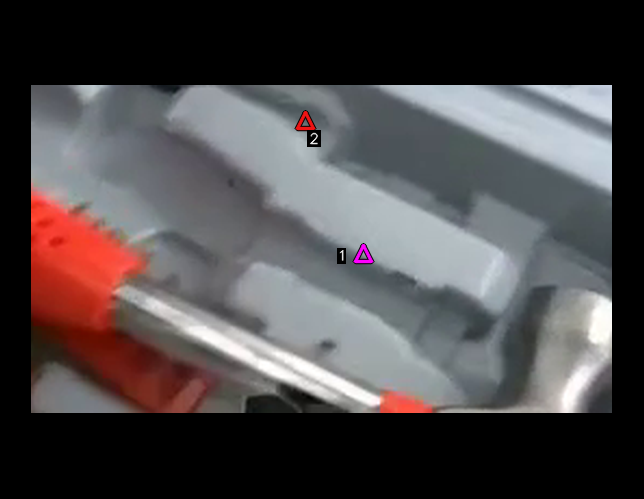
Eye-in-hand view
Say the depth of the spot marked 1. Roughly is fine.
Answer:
137 millimeters
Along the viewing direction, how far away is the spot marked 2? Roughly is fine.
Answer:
155 millimeters
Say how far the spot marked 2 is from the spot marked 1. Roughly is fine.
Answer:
35 millimeters
